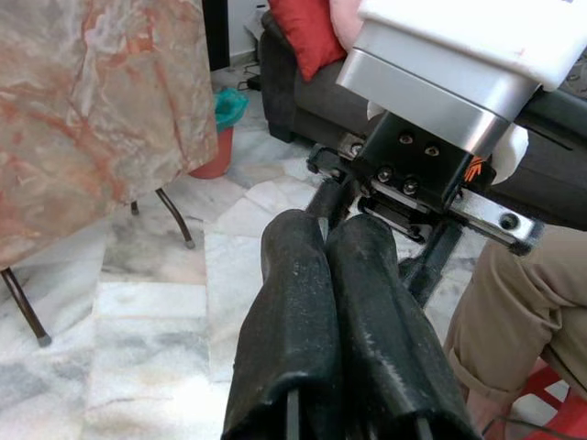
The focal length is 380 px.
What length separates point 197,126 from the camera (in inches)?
43.16

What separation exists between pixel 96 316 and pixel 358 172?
3.534 feet

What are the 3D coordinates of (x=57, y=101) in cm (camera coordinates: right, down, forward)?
(-49.3, -23.7, 76.7)

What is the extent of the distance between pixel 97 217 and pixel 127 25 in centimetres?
46.6

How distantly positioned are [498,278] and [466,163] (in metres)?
0.515

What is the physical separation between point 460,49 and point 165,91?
99.7cm

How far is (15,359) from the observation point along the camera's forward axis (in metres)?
0.903

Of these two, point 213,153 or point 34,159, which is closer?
point 34,159

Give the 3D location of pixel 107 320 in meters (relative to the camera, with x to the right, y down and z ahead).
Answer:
(-0.509, 0.284, 1.001)

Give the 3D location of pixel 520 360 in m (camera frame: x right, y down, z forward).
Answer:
(0.351, 0.227, 0.574)

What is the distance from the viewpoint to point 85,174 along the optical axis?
34.53 inches

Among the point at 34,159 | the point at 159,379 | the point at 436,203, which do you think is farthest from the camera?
the point at 159,379

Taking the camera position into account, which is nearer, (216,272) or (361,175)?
(361,175)

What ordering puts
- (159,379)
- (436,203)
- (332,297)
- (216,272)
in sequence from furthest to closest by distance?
(216,272) → (159,379) → (436,203) → (332,297)

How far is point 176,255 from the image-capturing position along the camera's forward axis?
119.6 centimetres

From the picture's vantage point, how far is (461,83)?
0.084m

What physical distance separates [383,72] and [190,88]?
1.028m

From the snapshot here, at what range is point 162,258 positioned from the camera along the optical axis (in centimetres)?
118.2

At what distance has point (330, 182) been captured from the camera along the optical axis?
0.466 feet

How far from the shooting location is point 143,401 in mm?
846

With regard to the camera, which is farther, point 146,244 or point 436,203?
point 146,244

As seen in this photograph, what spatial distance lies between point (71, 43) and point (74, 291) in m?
0.675

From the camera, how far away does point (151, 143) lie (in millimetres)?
991
